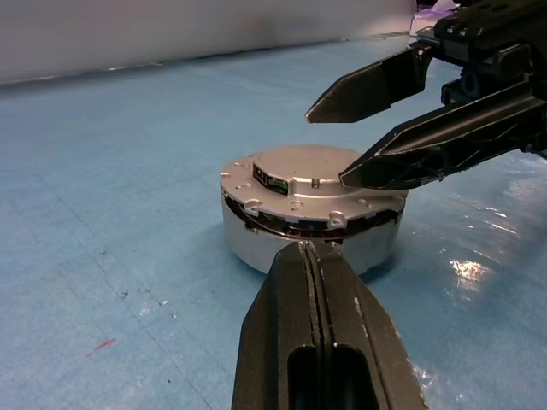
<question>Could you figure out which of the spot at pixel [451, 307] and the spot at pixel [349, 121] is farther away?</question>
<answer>spot at pixel [349, 121]</answer>
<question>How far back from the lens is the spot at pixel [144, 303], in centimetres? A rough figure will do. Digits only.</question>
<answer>16</answer>
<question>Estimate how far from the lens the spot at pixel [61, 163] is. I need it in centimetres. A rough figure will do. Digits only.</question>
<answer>27</answer>
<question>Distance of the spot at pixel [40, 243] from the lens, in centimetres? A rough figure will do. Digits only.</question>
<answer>19</answer>
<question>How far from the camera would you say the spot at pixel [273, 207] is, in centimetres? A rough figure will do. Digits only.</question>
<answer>14</answer>
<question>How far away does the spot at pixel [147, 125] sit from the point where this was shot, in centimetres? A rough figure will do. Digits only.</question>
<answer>33</answer>
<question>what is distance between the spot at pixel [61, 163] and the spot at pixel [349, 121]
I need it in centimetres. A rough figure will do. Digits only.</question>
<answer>22</answer>
